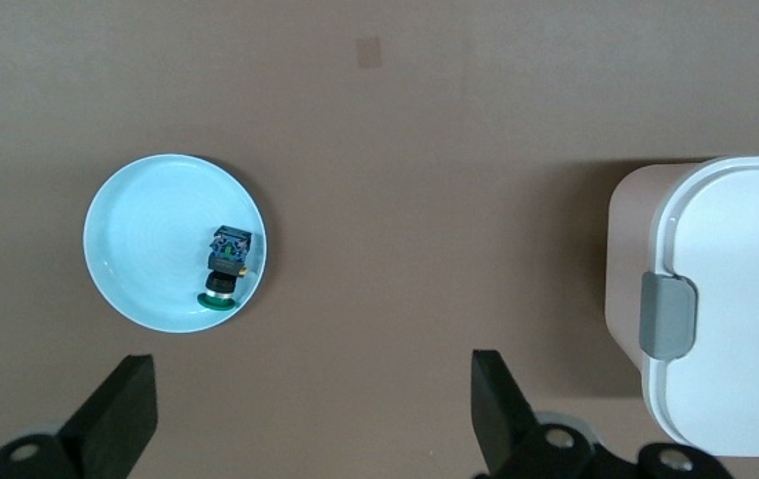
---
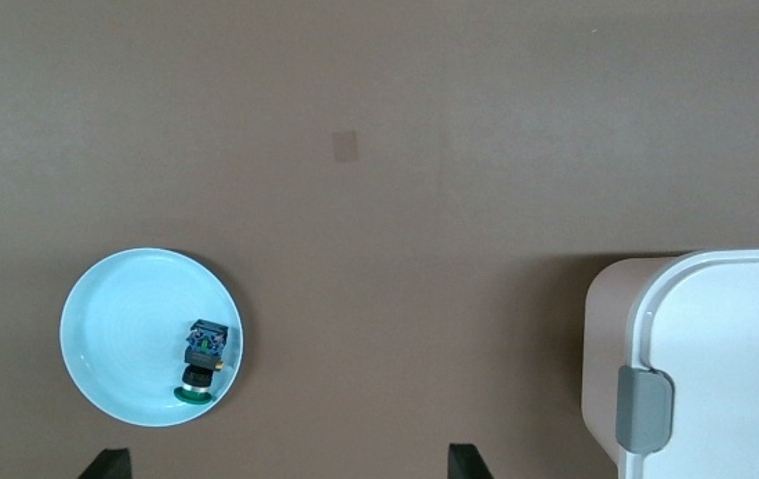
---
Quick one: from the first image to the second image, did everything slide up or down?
Down

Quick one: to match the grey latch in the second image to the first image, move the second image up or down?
Up

